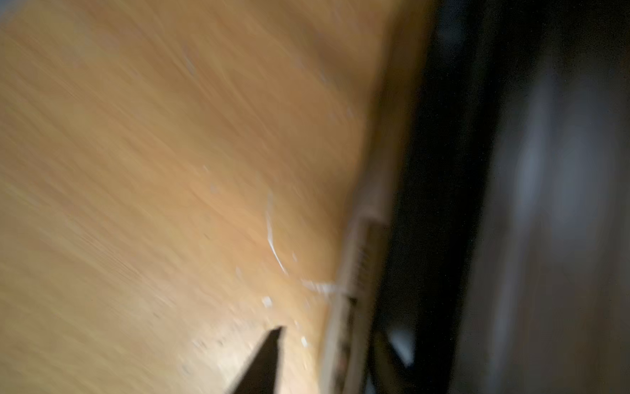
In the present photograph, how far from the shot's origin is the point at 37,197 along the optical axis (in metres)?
0.176

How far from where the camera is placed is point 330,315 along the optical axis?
211 mm

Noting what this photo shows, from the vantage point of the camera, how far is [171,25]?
0.200 metres

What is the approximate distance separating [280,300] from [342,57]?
21.4 cm

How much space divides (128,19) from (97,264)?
7.24 inches

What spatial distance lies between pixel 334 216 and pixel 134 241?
6.40 inches

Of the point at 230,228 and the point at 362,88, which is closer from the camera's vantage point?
the point at 230,228

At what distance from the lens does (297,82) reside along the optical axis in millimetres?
217

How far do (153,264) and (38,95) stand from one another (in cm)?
14.6

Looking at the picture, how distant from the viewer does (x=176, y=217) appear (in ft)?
0.632

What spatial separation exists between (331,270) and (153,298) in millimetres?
146

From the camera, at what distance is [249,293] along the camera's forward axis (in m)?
0.200

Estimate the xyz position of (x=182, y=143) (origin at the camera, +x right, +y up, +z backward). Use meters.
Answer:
(-0.108, 0.041, -0.196)

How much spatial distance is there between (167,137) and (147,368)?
17.2cm

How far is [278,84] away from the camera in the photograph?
0.214 meters

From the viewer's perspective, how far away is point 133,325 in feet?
0.602

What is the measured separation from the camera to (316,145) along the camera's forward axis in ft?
0.711

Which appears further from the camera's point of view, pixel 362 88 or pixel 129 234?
pixel 362 88

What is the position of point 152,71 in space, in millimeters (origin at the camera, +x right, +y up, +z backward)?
(-132, 95, -195)

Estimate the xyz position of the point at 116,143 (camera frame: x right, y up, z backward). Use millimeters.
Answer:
(-156, 39, -188)
